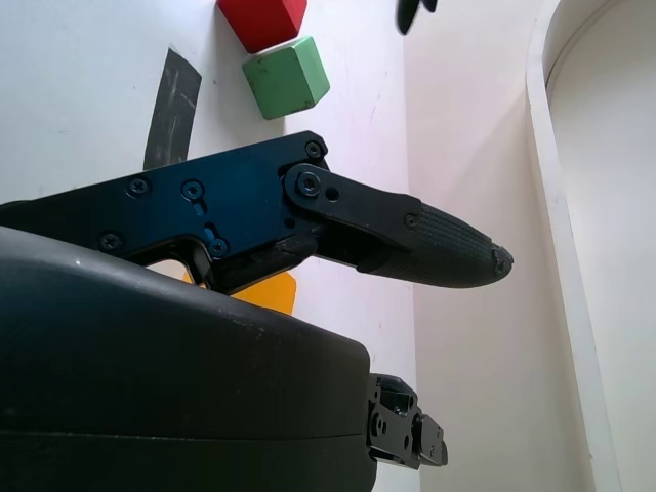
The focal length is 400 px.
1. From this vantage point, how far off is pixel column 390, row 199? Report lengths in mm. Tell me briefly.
Pixel column 390, row 199 sits 93 millimeters from the camera.
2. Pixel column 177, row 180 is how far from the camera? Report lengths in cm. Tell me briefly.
The distance from the camera to pixel column 177, row 180 is 7.8 centimeters.
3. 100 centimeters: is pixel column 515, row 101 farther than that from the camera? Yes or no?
No
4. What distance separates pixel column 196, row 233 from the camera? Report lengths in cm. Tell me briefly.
In this image, the depth of pixel column 196, row 233 is roughly 7.8 centimeters.
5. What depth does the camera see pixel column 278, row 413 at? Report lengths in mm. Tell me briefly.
Pixel column 278, row 413 sits 69 millimeters from the camera.
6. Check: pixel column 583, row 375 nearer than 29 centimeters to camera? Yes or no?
No
